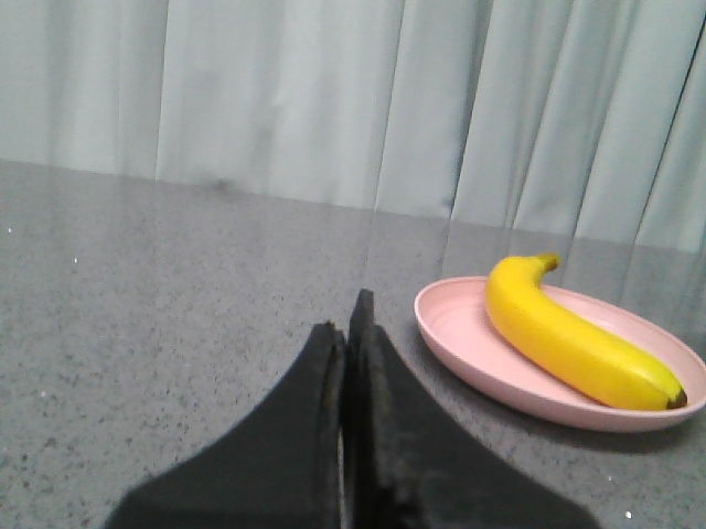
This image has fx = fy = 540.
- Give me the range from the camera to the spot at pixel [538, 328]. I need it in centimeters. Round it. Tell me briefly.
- Relative to the camera, the spot at pixel [538, 328] sits at a depth of 37 cm.
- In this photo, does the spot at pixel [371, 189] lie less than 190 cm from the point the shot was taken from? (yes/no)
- yes
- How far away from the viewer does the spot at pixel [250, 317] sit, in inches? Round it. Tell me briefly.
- The estimated depth of the spot at pixel [250, 317] from the camera is 16 in.
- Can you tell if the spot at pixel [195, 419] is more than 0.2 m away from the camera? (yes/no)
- yes
